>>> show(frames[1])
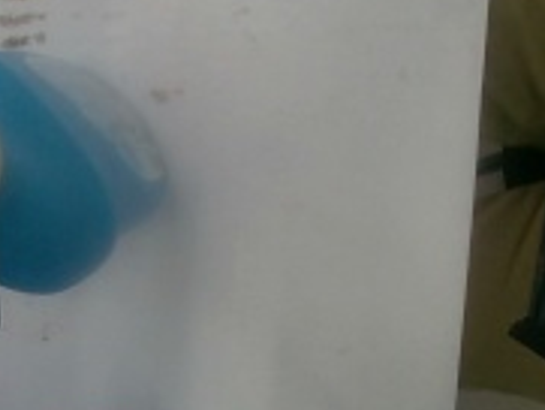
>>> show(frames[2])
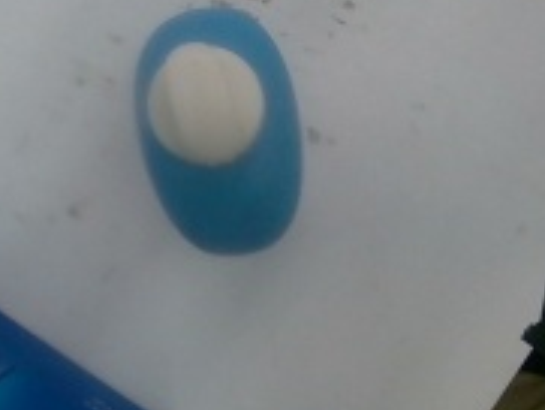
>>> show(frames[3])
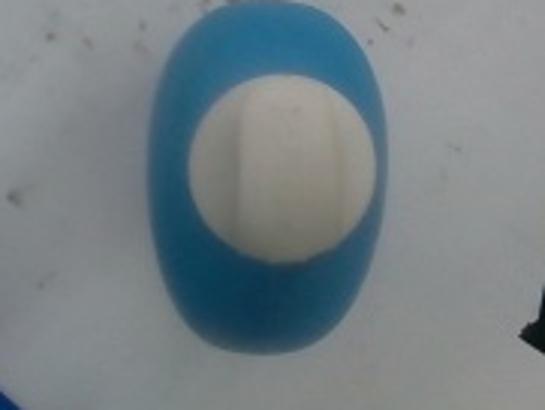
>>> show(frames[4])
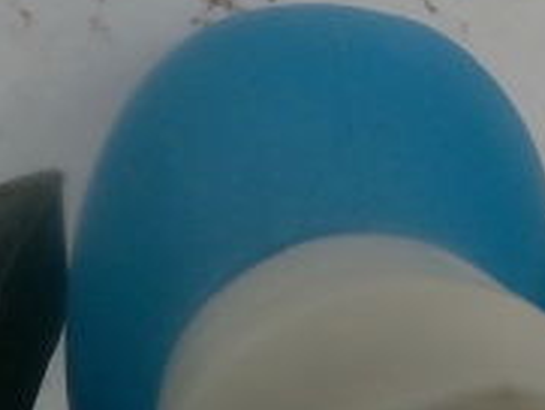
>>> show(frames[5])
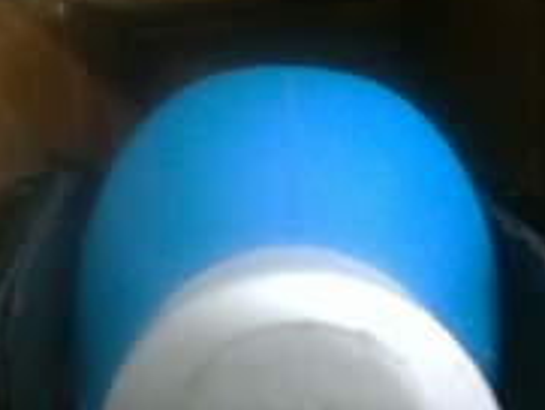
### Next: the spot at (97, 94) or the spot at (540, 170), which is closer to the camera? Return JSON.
{"answer": "spot at (540, 170)"}

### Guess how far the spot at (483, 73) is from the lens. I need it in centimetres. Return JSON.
{"answer_cm": 15.4}

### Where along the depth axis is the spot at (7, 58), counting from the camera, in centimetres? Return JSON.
{"answer_cm": 10.7}

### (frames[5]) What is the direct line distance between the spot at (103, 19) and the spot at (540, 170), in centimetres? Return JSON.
{"answer_cm": 11.5}

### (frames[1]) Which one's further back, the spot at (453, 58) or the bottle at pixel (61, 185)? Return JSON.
{"answer": "spot at (453, 58)"}

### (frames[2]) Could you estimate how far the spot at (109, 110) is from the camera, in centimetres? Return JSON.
{"answer_cm": 36.9}

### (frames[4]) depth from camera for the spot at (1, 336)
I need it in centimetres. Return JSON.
{"answer_cm": 7.6}

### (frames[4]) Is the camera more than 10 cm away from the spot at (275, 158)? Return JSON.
{"answer": false}

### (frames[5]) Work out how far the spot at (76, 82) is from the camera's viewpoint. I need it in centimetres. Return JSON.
{"answer_cm": 14.3}

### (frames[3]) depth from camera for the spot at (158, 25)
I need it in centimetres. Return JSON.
{"answer_cm": 29.0}

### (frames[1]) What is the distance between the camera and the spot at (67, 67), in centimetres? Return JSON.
{"answer_cm": 32.7}

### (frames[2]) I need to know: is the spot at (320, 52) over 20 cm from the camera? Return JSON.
{"answer": true}

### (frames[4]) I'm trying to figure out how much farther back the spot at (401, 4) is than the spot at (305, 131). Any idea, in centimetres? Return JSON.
{"answer_cm": 14.2}

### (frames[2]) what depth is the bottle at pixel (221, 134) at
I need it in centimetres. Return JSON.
{"answer_cm": 18.1}

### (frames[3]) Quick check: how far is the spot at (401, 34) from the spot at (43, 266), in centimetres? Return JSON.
{"answer_cm": 19.7}

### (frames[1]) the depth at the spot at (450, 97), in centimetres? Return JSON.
{"answer_cm": 34.2}

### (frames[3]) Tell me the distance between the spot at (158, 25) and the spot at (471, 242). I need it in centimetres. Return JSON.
{"answer_cm": 17.7}

